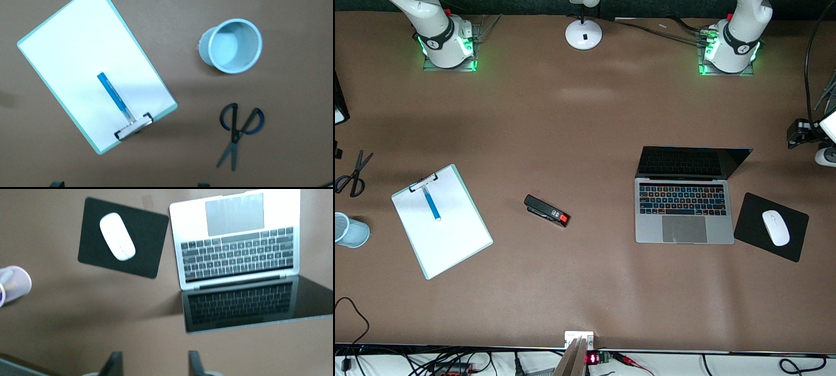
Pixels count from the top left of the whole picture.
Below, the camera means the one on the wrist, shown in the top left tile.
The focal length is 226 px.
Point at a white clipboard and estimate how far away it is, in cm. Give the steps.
Pixel: (91, 63)
Endpoints: (56, 12), (142, 128)
Size in pixels = √((142 - 56)² + (128 - 12)²) = 144 px
Real size ≈ 30.6 cm
Distance = focal length × real size / size in pixels = 226 × 30.6 / 144 = 48.0 cm
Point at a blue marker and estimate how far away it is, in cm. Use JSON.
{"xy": [115, 97], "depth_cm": 49.0}
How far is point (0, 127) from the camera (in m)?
0.53
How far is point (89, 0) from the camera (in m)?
0.46
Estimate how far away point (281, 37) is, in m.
0.46
